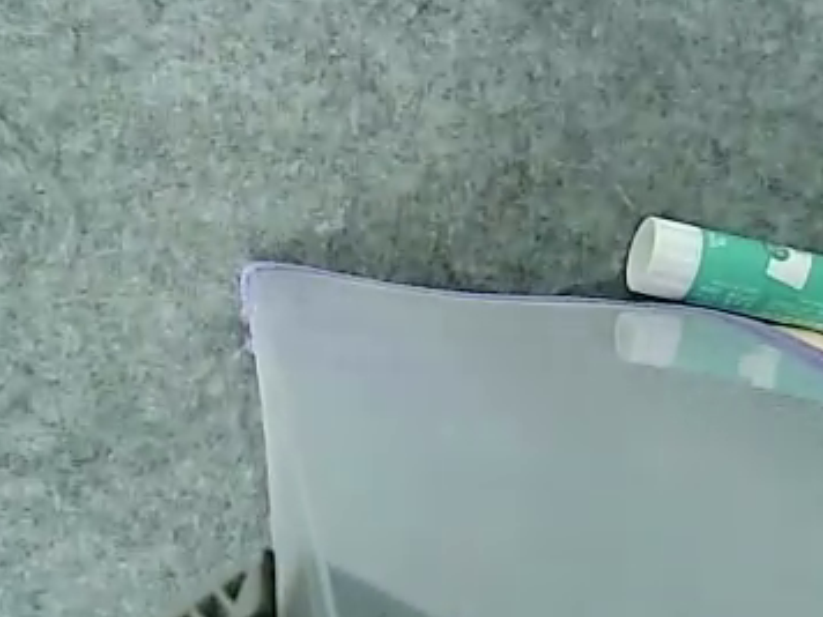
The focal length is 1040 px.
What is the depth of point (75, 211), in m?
0.267
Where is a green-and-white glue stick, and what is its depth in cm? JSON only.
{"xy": [687, 264], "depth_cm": 26.7}
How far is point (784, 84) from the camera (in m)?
0.285
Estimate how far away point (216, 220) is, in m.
0.271
